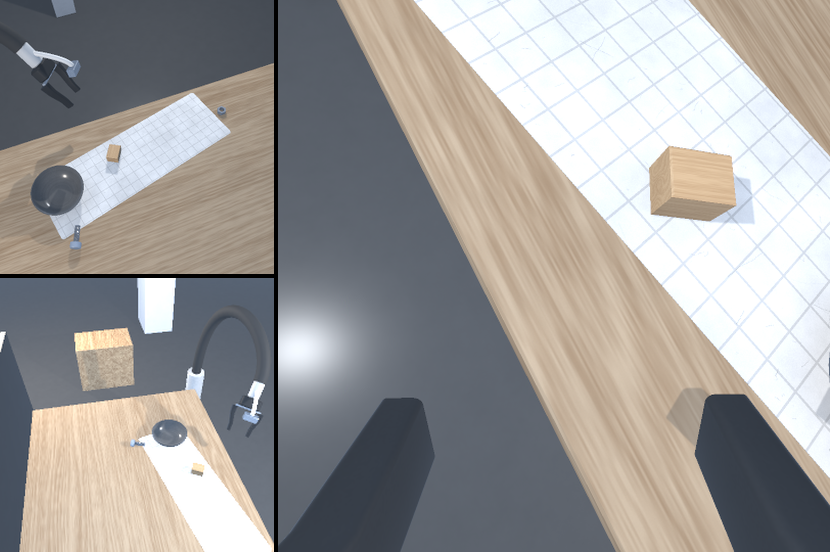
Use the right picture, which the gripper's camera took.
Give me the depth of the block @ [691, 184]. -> 23 cm.
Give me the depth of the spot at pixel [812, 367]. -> 25 cm.
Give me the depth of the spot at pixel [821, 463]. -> 23 cm.
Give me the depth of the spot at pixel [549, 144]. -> 24 cm.
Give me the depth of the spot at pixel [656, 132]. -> 27 cm.
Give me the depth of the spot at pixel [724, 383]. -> 23 cm.
